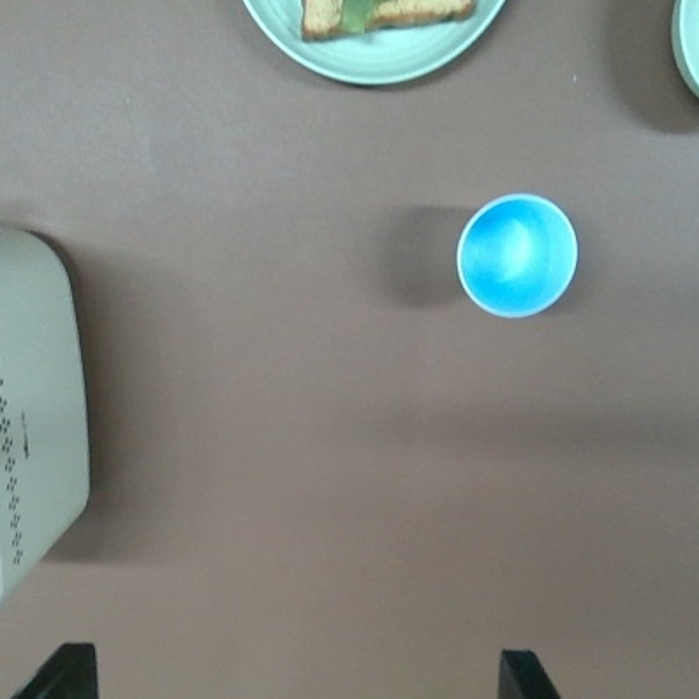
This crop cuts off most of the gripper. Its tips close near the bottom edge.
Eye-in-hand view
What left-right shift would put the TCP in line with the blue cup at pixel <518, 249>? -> Estimate: 14.2 cm right.
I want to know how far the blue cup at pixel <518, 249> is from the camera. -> 51.0 cm.
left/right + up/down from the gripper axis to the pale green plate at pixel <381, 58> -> I'd say 3.7 cm right and 29.1 cm up.
